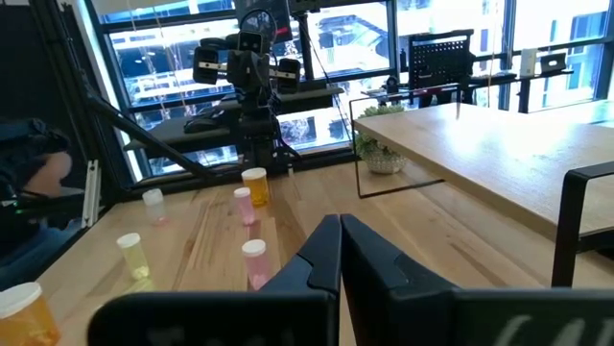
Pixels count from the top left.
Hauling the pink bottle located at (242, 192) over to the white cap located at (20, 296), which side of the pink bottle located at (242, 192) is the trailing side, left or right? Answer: right
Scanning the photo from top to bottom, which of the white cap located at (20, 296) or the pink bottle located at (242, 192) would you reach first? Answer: the pink bottle
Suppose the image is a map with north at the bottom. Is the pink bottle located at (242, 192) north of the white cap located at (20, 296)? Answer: no
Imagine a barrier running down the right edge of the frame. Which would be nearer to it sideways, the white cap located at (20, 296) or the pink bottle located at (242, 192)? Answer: the pink bottle
